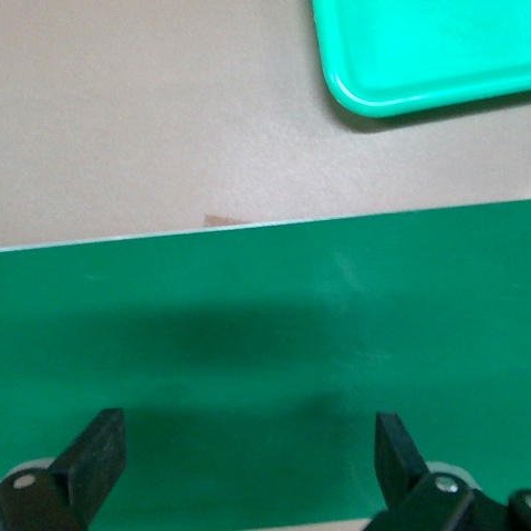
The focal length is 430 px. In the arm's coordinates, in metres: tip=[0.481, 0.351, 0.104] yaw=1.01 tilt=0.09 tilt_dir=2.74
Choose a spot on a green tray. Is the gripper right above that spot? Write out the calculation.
Green tray: pixel (405, 55)
Where the gripper would land: (259, 390)
Error right in the picture ≈ 0.089 m
Error up in the picture ≈ 0.187 m
Picture right, in the arm's axes = (cos(yaw), sin(yaw)) = (cos(1.01), sin(1.01)) = (0.532, 0.847)
Picture up, in the arm's axes = (-sin(yaw), cos(yaw)) = (-0.847, 0.532)
Move = error right × picture right + error up × picture up = 0.089 × (0.532, 0.847) + 0.187 × (-0.847, 0.532) = (-0.111, 0.175) m
Goal = tip + move = (0.481, 0.351) + (-0.111, 0.175) = (0.370, 0.526) m
Distance to move = √((-0.111)² + 0.175²) = 0.207 m
Lined up (within 0.02 m)? 0.207 ≥ 0.02, so no
